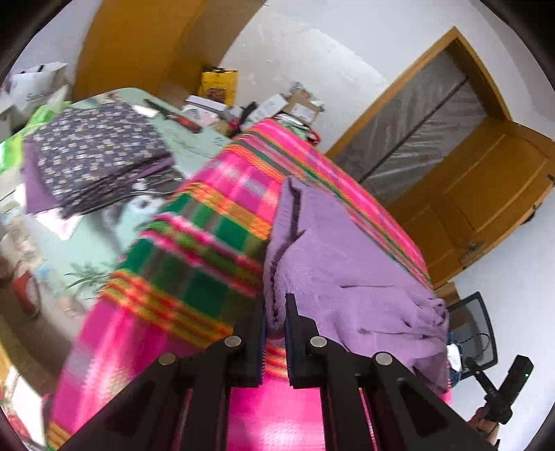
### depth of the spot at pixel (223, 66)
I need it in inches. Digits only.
40.0

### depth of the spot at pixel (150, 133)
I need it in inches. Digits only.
12.6

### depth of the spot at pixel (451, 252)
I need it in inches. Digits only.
35.4

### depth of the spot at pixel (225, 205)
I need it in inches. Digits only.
9.7

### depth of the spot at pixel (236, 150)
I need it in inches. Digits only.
12.9

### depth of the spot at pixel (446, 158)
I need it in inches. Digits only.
51.4

